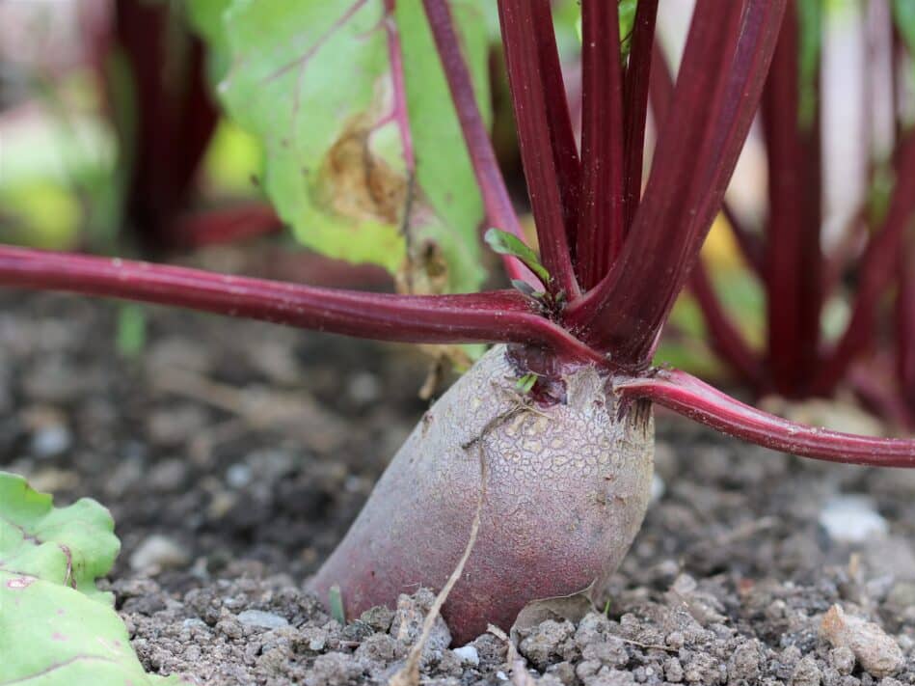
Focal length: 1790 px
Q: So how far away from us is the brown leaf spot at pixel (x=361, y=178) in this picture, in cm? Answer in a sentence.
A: The brown leaf spot at pixel (x=361, y=178) has a depth from the camera of 40.1 cm.
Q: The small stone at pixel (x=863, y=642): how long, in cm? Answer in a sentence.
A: The physical length of the small stone at pixel (x=863, y=642) comes to roughly 1.8 cm.
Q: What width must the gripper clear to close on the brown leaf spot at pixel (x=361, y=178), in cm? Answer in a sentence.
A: The brown leaf spot at pixel (x=361, y=178) is approximately 1.8 cm in width.
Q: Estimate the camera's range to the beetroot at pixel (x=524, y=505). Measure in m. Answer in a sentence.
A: The distance from the camera to the beetroot at pixel (x=524, y=505) is 0.336 m.
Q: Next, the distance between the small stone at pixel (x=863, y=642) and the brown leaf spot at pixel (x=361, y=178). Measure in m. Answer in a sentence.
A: Going straight from the small stone at pixel (x=863, y=642) to the brown leaf spot at pixel (x=361, y=178) covers 0.150 m.
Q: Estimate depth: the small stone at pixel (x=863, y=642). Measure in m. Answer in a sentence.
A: Looking through the camera, the small stone at pixel (x=863, y=642) is about 0.348 m away.
